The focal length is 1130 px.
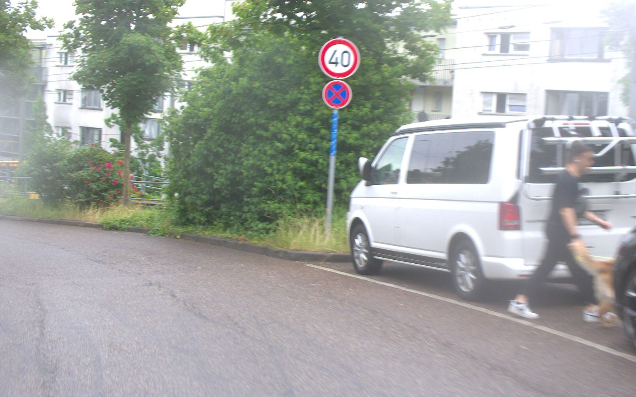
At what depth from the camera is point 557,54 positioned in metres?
49.7

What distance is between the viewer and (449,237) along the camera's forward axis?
1252cm

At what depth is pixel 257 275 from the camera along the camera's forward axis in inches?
611

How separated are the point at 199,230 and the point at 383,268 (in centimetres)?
750

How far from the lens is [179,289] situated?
14.0m

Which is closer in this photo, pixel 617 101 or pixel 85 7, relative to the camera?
pixel 85 7

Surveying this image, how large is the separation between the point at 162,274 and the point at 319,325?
16.5 ft

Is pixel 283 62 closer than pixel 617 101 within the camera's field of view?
Yes

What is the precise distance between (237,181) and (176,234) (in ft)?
7.96

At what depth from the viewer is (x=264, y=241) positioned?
18.5m

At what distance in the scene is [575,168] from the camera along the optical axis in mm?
10441

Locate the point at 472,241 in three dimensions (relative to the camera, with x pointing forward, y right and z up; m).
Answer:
(12.38, 1.71, -0.50)

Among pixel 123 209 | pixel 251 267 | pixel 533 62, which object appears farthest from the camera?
pixel 533 62

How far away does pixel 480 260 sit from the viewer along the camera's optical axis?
12.0 metres

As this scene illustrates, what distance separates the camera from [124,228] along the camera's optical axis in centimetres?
2403

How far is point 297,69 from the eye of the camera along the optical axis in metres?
17.5

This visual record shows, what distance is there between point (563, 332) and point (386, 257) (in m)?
4.24

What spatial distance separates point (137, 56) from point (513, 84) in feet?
98.5

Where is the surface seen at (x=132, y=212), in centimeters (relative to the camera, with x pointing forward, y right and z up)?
(2500, -403, -41)

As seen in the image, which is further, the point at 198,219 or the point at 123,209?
the point at 123,209

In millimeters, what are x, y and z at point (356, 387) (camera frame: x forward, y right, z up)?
(7955, 283, -1345)

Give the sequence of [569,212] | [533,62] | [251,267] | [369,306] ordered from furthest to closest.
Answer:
[533,62] → [251,267] → [369,306] → [569,212]

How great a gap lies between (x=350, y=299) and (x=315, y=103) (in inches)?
225
